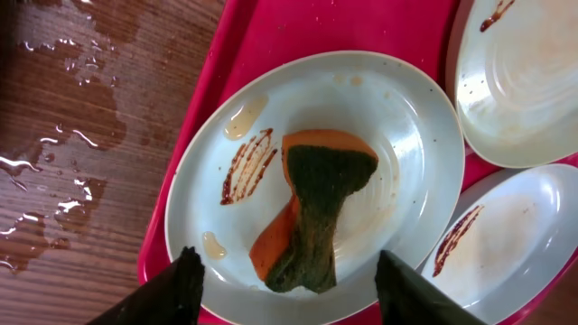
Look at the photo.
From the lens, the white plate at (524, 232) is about 27.8 cm away.
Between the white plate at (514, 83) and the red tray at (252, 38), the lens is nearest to the red tray.
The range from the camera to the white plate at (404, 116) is 17.7 cm.
